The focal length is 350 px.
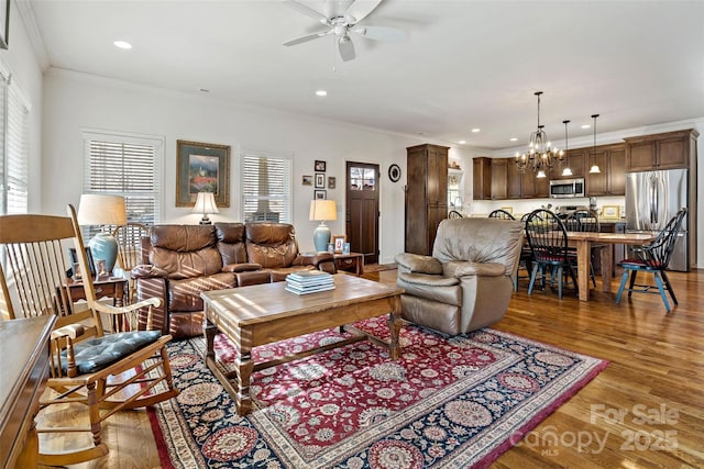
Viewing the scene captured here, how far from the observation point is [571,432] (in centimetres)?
171

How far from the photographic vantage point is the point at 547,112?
5.69 m

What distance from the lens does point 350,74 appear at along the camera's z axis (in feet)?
13.5

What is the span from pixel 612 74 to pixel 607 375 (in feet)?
11.8

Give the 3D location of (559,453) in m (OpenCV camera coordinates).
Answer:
(0.94, 0.99, 1.57)

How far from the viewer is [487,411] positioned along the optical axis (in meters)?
1.89

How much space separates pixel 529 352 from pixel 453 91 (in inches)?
138

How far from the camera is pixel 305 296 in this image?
93.7 inches

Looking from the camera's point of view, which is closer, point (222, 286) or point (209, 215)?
point (222, 286)

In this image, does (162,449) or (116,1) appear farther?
(116,1)

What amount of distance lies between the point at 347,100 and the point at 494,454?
4.70 m

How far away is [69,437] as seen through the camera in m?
1.68

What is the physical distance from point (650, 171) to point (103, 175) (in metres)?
8.82

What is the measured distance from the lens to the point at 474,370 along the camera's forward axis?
2.37 meters

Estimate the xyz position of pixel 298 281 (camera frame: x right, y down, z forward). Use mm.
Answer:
(-383, 339, 2479)

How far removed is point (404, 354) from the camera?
264 centimetres

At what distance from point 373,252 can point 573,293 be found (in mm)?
3543

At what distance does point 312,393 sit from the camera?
208 cm

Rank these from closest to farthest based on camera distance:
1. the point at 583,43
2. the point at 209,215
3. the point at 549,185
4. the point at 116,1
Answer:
the point at 116,1
the point at 583,43
the point at 209,215
the point at 549,185

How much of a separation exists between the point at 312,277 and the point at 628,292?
431 centimetres

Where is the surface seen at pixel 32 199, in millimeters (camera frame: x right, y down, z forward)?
(-3302, -364, 3570)

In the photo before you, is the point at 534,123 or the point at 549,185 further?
the point at 549,185

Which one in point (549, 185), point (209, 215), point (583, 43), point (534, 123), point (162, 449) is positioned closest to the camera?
point (162, 449)
